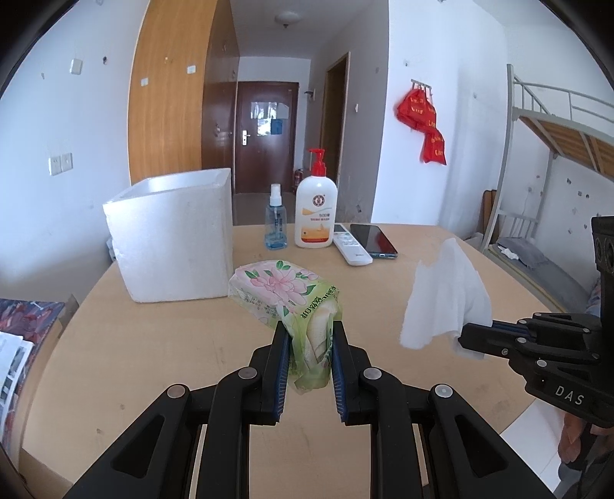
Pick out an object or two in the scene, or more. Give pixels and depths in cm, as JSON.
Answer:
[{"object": "white foam box", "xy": [177, 238], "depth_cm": 26.5}]

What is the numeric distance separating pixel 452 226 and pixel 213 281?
7.779 ft

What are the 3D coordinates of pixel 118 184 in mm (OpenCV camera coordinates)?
(-1282, -558, 1140)

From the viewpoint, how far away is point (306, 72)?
3.056 metres

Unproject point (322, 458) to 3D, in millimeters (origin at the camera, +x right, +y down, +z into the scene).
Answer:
(12, 161, 151)

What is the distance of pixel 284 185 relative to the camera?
13.349 ft

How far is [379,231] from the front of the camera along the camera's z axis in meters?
0.570

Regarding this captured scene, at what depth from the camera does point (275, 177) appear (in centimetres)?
395.2

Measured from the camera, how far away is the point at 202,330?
0.271 meters

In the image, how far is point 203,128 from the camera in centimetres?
135.6

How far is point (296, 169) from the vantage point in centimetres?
396.4

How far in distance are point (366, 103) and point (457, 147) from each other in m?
0.889

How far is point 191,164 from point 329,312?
66.43 inches

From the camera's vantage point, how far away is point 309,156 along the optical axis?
3.441 metres

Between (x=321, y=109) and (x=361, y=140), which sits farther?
(x=321, y=109)

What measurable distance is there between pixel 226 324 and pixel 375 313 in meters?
0.204

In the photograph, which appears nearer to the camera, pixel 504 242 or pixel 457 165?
pixel 504 242

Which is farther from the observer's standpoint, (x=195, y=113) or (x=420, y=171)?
(x=420, y=171)
